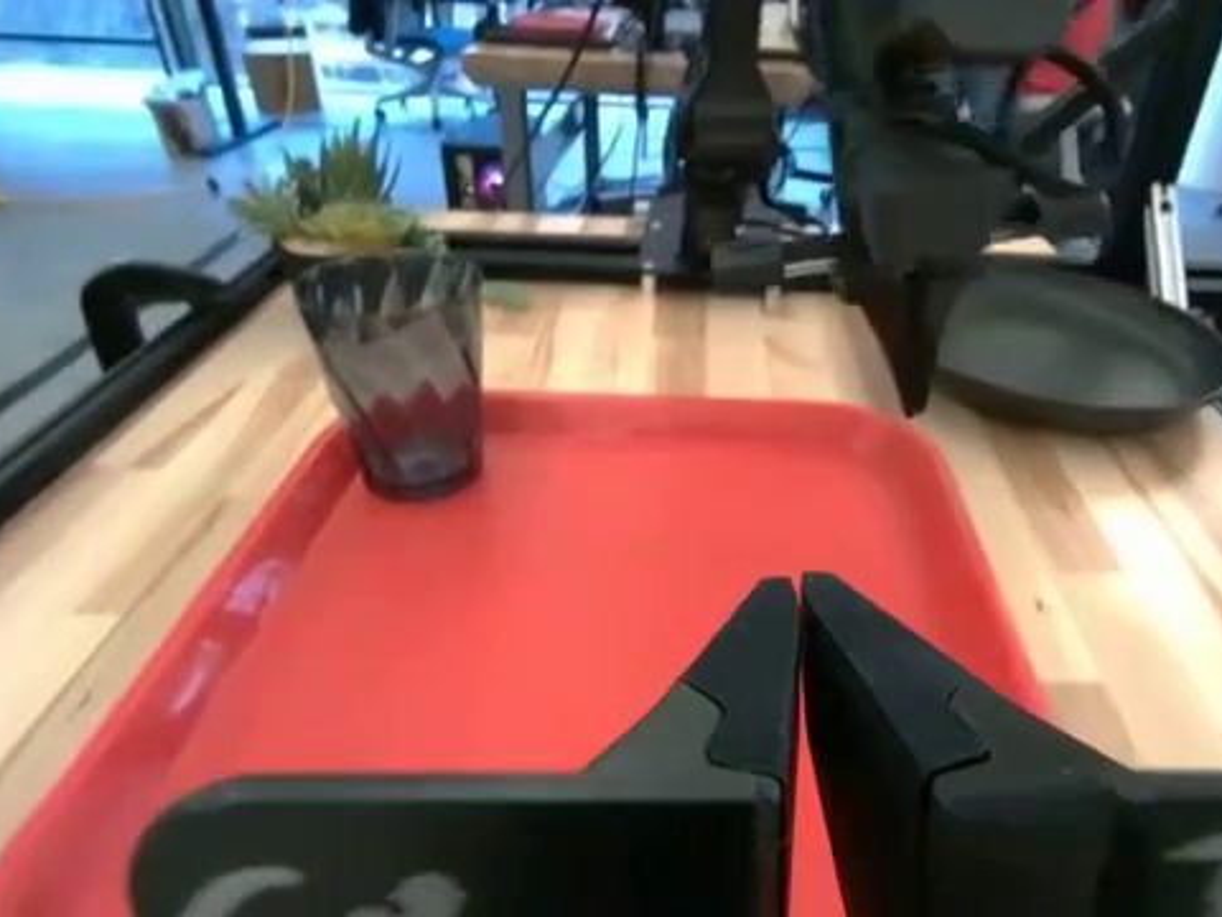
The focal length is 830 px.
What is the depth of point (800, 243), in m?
0.400
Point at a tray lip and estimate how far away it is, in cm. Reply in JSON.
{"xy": [6, 867], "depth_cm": 24.5}
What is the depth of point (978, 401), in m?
0.552
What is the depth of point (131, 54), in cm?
350.4
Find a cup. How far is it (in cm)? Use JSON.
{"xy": [390, 301], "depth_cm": 40.5}
